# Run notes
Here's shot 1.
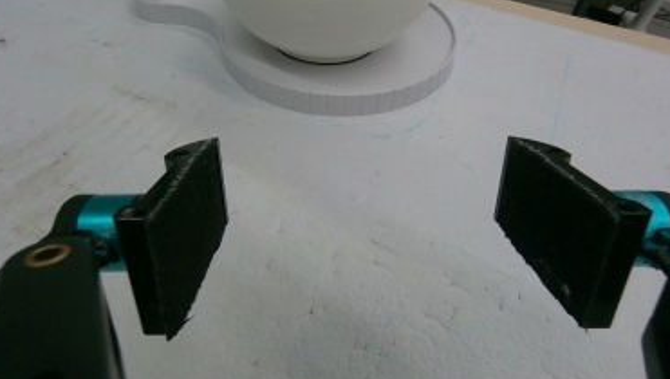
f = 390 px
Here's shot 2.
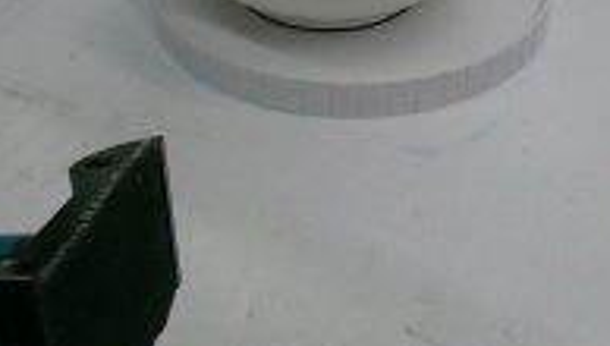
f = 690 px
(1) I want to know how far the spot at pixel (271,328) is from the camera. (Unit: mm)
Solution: about 181 mm
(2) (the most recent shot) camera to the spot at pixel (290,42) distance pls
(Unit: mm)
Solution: about 253 mm
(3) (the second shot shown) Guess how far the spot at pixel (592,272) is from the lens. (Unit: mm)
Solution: about 189 mm
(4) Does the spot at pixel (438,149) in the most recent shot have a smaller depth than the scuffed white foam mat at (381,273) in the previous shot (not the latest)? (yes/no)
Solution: no
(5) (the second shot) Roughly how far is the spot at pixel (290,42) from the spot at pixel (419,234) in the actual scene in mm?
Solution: about 91 mm
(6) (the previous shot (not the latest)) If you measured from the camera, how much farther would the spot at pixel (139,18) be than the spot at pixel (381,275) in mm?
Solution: about 133 mm
